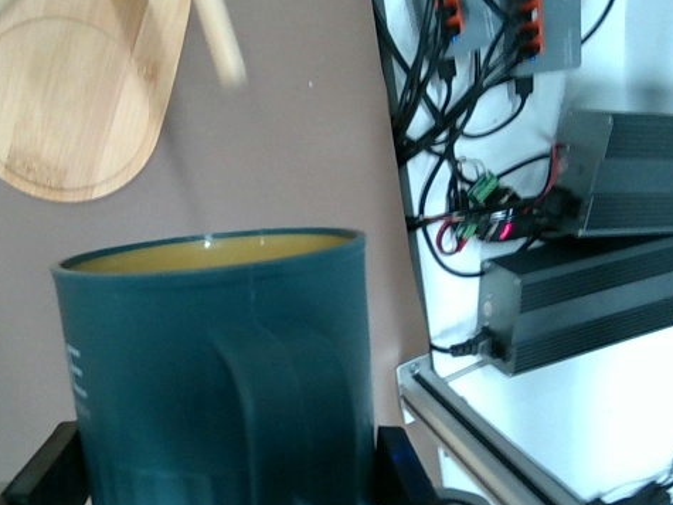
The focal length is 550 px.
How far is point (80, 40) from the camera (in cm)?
37.6
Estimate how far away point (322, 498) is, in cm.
10.6
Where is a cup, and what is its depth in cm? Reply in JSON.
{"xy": [218, 390], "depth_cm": 10.0}
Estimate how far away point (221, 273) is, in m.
0.099
